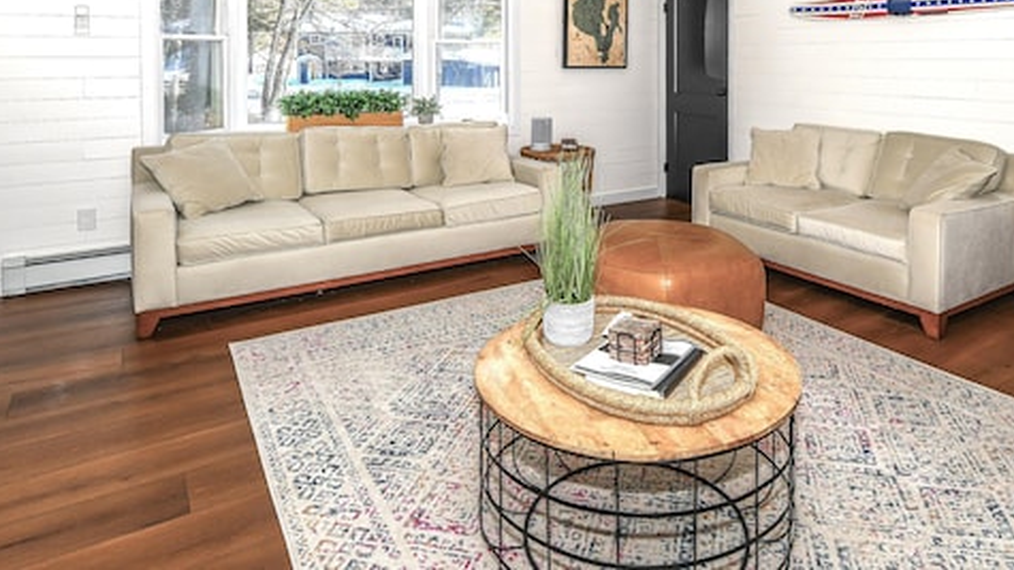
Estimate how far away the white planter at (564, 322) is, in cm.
227.9
